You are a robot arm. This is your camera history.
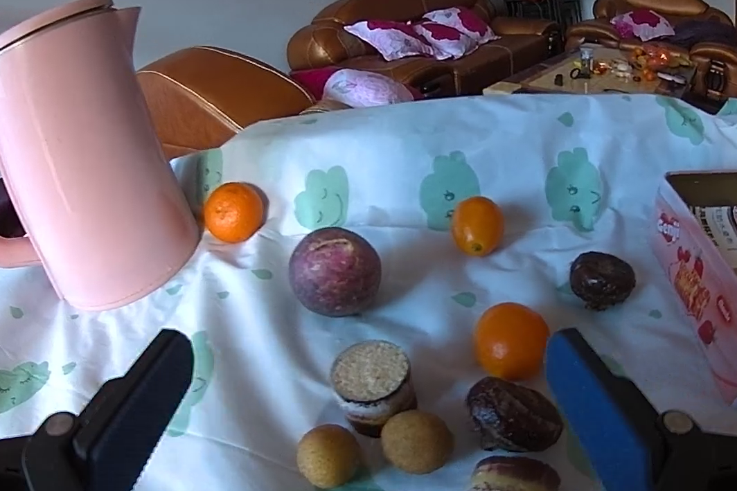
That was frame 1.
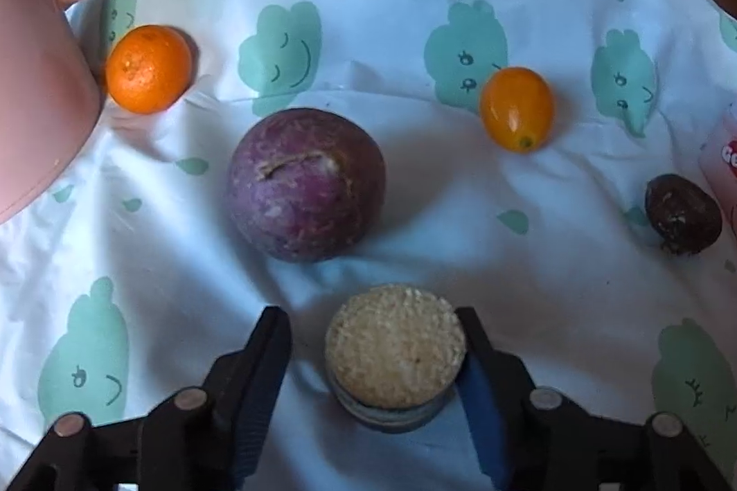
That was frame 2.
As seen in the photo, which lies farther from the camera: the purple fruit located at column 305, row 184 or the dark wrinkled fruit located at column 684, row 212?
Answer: dark wrinkled fruit
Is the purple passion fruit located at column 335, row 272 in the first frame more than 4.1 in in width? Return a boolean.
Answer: False
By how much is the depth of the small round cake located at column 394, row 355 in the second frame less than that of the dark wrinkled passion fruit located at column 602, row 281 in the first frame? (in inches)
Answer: 3.7
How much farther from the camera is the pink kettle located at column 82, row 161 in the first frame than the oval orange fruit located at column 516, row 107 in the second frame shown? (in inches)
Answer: 2.9
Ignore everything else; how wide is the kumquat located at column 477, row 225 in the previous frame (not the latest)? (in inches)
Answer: 1.3
